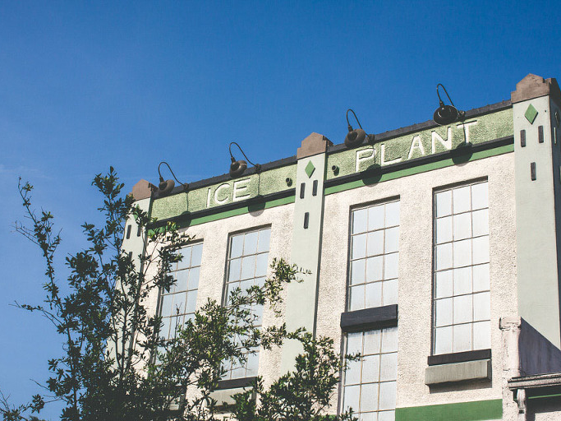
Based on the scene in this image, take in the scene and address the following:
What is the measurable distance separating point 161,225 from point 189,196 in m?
1.15

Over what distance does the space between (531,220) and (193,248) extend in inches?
354

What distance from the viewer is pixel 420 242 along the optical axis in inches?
707

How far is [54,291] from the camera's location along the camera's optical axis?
1362 cm

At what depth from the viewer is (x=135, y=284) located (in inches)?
549

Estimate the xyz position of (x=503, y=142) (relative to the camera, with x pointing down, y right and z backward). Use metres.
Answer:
(-1.46, 4.79, -17.81)

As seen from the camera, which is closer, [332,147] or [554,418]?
[554,418]

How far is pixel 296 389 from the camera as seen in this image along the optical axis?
42.1ft

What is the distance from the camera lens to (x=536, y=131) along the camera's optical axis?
17.4 m

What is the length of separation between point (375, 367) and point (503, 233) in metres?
3.85

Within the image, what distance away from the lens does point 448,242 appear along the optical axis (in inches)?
696

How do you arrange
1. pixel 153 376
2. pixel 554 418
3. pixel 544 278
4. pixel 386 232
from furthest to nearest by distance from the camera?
pixel 386 232 → pixel 544 278 → pixel 153 376 → pixel 554 418

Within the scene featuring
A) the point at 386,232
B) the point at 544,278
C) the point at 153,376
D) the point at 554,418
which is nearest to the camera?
the point at 554,418

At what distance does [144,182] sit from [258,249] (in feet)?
16.0

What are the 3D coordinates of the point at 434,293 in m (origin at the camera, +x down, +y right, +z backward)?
(1.73, 3.22, -17.38)

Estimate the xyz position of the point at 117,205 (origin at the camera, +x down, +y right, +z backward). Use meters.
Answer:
(-0.09, -2.79, -14.17)

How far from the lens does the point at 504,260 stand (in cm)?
1662

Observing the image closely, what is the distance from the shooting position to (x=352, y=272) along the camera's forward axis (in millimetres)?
18837

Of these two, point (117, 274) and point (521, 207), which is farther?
point (521, 207)

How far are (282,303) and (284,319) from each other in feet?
1.37

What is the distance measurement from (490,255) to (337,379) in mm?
5171

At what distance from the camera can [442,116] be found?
1894cm

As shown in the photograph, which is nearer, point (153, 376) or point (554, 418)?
point (554, 418)
